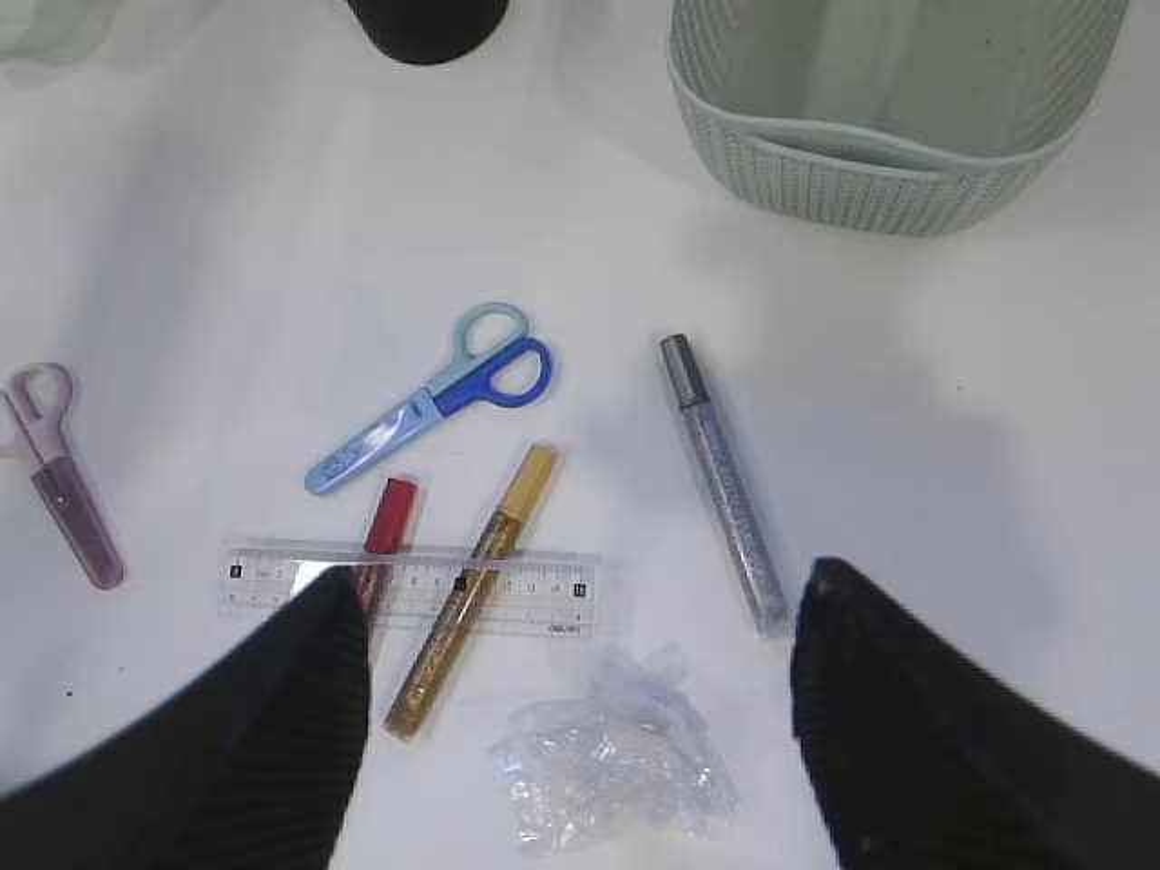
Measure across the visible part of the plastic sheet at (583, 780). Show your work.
True size ~ 8.2 cm
Endpoints: (516, 813), (703, 722)
Size in the image = sqrt((703 - 516)**2 + (813 - 722)**2) = 208 px
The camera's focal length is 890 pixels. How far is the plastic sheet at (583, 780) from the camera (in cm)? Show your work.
Distance = focal length * true size / size in the image = 890 * 8.2 / 208 = 35.1 cm
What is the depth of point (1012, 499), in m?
0.349
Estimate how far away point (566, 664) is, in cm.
36.3
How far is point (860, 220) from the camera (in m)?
0.371
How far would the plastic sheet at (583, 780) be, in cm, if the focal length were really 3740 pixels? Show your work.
Distance = focal length * true size / size in the image = 3740 * 8.2 / 208 = 147.4 cm
